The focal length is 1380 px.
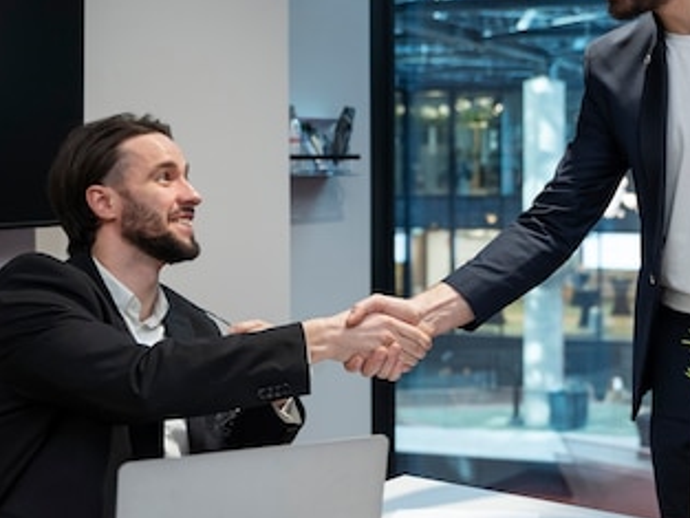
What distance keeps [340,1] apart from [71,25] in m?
1.36

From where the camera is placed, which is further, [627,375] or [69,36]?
[627,375]

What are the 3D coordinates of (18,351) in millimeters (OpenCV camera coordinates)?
(-479, 135, 2093)

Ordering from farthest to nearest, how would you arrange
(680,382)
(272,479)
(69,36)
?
(69,36) → (680,382) → (272,479)

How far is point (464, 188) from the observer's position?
4.21 metres

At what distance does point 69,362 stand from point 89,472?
184 millimetres

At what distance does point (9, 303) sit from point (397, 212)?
235 cm

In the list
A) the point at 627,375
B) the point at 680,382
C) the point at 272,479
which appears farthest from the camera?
the point at 627,375

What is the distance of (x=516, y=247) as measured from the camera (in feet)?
7.69

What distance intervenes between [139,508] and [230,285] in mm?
2229

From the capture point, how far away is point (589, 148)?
2392 mm

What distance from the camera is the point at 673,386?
2156 millimetres

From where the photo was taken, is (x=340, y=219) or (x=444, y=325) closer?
(x=444, y=325)

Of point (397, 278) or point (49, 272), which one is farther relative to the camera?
point (397, 278)

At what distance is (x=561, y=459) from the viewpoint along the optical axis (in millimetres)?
4102

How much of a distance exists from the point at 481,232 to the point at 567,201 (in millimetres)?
1830

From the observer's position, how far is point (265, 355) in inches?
77.9

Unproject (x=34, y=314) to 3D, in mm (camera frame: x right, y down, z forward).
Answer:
(-461, 81, 2112)

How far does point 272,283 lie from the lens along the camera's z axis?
148 inches

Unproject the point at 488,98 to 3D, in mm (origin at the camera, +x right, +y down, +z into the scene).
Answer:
(431, -485, 4131)

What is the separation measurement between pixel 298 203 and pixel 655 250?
210 cm

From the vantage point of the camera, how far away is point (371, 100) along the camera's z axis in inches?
170

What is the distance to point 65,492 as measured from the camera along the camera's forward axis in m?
2.09
